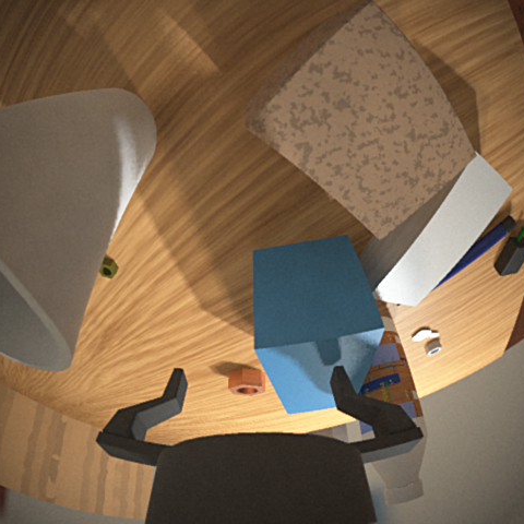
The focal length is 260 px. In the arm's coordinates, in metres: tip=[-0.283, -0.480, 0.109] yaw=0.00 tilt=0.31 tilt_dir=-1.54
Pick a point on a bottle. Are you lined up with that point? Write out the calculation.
Bottle: at (402, 391)
Spot straight below the gripper: (256, 278)
Error right in the picture ≈ 0.108 m
Error up in the picture ≈ -0.053 m
Picture right, in the arm's axes = (cos(yaw), sin(yaw)) = (cos(0.00), sin(0.00)) = (1.000, 0.000)
Picture up, in the arm's axes = (-sin(yaw), cos(yaw)) = (0.000, 1.000)
Move = error right × picture right + error up × picture up = 0.108 × (1.000, 0.000) + (-0.053) × (0.000, 1.000) = (0.108, -0.053) m
Target = tip + move = (-0.283, -0.480) + (0.108, -0.053) = (-0.175, -0.533) m
Distance to move = √(0.108² + (-0.053)²) = 0.120 m
Lined up (within 0.02 m)? 0.120 ≥ 0.02, so no
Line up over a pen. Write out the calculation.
Pen: at (480, 247)
Spot straight below the gripper: (256, 278)
Error right in the picture ≈ 0.167 m
Error up in the picture ≈ 0.034 m
Picture right, in the arm's axes = (cos(yaw), sin(yaw)) = (cos(0.00), sin(0.00)) = (1.000, 0.000)
Picture up, in the arm's axes = (-sin(yaw), cos(yaw)) = (0.000, 1.000)
Move = error right × picture right + error up × picture up = 0.167 × (1.000, 0.000) + 0.034 × (0.000, 1.000) = (0.167, 0.034) m
Target = tip + move = (-0.283, -0.480) + (0.167, 0.034) = (-0.116, -0.446) m
Distance to move = √(0.167² + 0.034²) = 0.170 m
Lined up before the move (within 0.02 m)? 0.170 ≥ 0.02, so no
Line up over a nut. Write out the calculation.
Nut: at (109, 264)
Spot straight below the gripper: (256, 278)
Error right in the picture ≈ -0.096 m
Error up in the picture ≈ 0.020 m
Picture right, in the arm's axes = (cos(yaw), sin(yaw)) = (cos(0.00), sin(0.00)) = (1.000, 0.000)
Picture up, in the arm's axes = (-sin(yaw), cos(yaw)) = (0.000, 1.000)
Move = error right × picture right + error up × picture up = -0.096 × (1.000, 0.000) + 0.020 × (0.000, 1.000) = (-0.096, 0.020) m
Target = tip + move = (-0.283, -0.480) + (-0.096, 0.020) = (-0.379, -0.460) m
Distance to move = √((-0.096)² + 0.020²) = 0.098 m
Lined up before the move (within 0.02 m)? 0.098 ≥ 0.02, so no
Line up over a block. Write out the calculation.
Block: at (312, 320)
Spot straight below the gripper: (256, 278)
Error right in the picture ≈ 0.025 m
Error up in the picture ≈ 0.030 m (measured parallel to the ground, though from here the point appears below the landing spot)
Picture right, in the arm's axes = (cos(yaw), sin(yaw)) = (cos(0.00), sin(0.00)) = (1.000, 0.000)
Picture up, in the arm's axes = (-sin(yaw), cos(yaw)) = (0.000, 1.000)
Move = error right × picture right + error up × picture up = 0.025 × (1.000, 0.000) + 0.030 × (0.000, 1.000) = (0.025, 0.030) m
Target = tip + move = (-0.283, -0.480) + (0.025, 0.030) = (-0.258, -0.450) m
Distance to move = √(0.025² + 0.030²) = 0.039 m
Lined up before the move (within 0.02 m)? 0.039 ≥ 0.02, so no
